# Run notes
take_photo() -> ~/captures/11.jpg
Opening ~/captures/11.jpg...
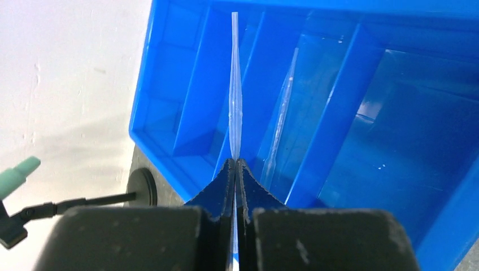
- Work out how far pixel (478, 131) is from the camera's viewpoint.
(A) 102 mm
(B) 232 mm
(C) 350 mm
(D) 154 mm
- (D) 154 mm
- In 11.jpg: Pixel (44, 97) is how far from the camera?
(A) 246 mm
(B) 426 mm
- (B) 426 mm
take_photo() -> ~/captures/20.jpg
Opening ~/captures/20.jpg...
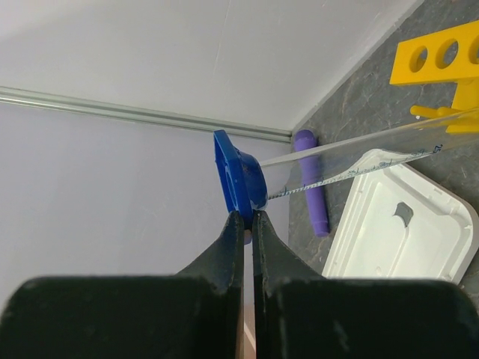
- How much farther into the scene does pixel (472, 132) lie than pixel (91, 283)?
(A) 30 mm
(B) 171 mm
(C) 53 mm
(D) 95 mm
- (B) 171 mm
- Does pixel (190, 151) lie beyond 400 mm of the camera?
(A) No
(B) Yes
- (B) Yes
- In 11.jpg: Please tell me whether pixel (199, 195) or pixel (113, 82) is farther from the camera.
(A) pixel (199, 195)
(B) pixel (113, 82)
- (B) pixel (113, 82)
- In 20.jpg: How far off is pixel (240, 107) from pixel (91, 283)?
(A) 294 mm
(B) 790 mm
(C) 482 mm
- (B) 790 mm
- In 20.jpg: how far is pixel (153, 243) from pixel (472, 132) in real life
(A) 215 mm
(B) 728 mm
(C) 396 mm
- (B) 728 mm
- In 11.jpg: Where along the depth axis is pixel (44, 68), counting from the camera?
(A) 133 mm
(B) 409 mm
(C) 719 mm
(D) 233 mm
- (B) 409 mm
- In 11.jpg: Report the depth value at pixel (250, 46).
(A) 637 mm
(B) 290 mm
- (B) 290 mm
